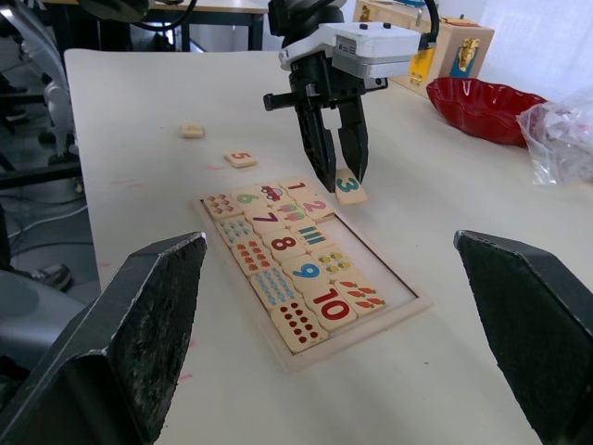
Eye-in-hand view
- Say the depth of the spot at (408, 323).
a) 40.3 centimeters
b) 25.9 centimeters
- b
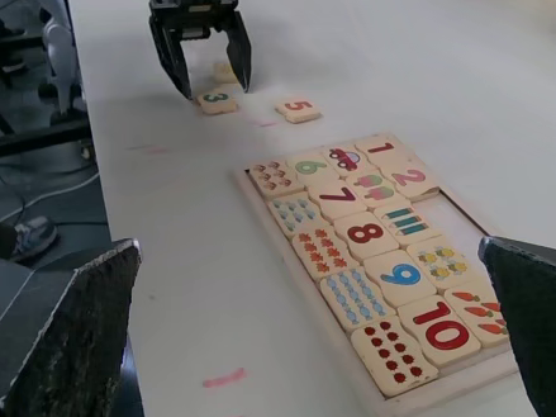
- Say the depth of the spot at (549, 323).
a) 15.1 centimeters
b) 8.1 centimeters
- b
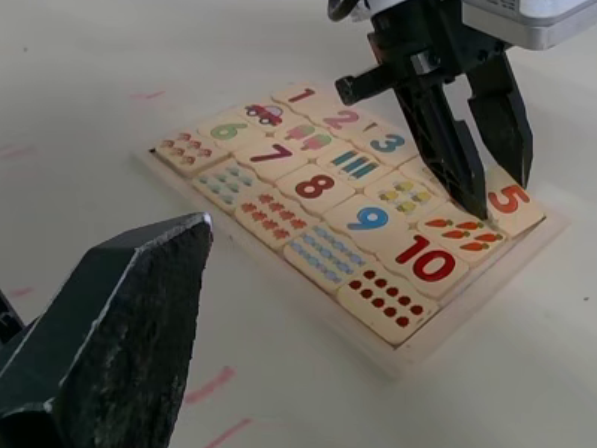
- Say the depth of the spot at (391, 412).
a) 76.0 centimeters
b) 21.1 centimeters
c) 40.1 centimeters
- b
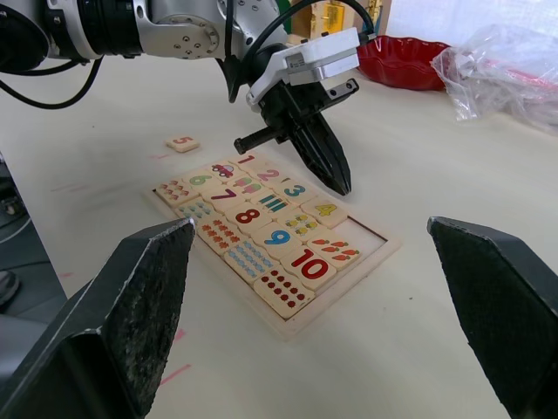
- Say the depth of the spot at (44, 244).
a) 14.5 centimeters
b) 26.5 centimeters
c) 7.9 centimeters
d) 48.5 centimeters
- b
